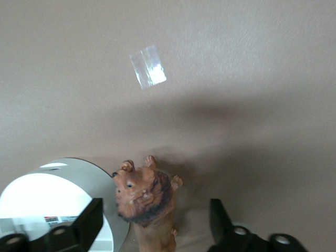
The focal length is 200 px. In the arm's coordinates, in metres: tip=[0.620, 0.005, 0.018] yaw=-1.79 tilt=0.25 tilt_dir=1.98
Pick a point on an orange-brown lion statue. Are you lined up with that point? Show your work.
Orange-brown lion statue: pixel (147, 202)
Where the gripper would land: (156, 205)
Gap right in the image ≈ 0.006 m, after correcting for the viewing angle (in raw pixels, the point is left of the landing spot)
Gap up in the image ≈ 0.029 m
Image right, in the arm's axes = (cos(yaw), sin(yaw)) = (cos(-1.79), sin(-1.79)) = (-0.217, -0.976)
Image up, in the arm's axes = (-sin(yaw), cos(yaw)) = (0.976, -0.217)
Move = gap right × image right + gap up × image up = 0.006 × (-0.217, -0.976) + 0.029 × (0.976, -0.217) = (0.027, -0.012) m
New position = tip + move = (0.620, 0.005) + (0.027, -0.012) = (0.647, -0.007) m
Length of the move = √(0.027² + (-0.012)²) = 0.030 m
Lined up (within 0.02 m)? 0.030 ≥ 0.02, so no
